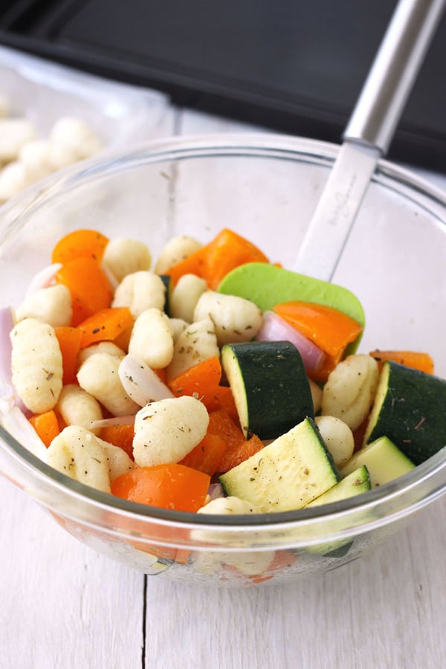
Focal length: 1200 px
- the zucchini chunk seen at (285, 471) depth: 37.9 cm.
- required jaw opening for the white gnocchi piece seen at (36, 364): 1.7 cm.
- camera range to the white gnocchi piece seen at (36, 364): 40.6 cm.
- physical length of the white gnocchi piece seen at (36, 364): 3.2 cm.
